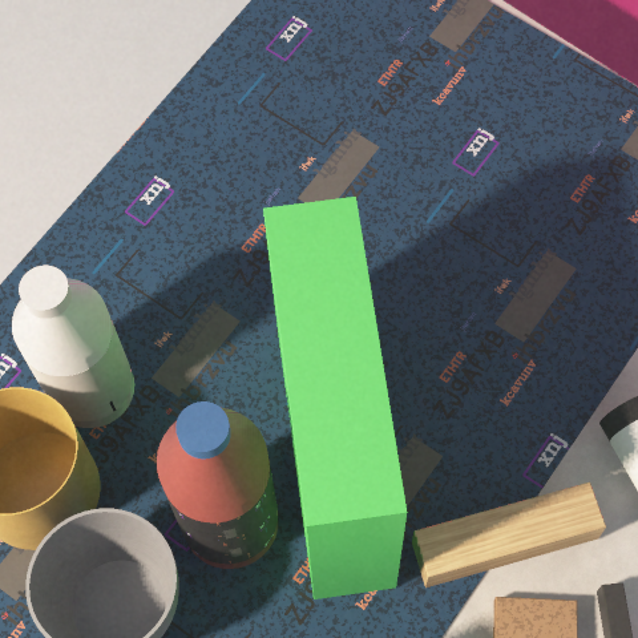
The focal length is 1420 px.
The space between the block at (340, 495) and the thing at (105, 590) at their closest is 8.4 cm.
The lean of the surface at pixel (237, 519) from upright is 0 degrees.
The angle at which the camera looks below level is 67 degrees.
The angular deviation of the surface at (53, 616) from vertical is 12 degrees.
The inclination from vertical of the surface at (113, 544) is 15 degrees.
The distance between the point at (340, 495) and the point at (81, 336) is 21.2 cm.
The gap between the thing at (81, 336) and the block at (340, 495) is 10.8 cm.
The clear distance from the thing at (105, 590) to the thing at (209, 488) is 1.4 cm.
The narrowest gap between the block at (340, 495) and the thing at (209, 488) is 1.7 cm.
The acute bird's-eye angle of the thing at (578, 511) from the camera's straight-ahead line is 77 degrees.
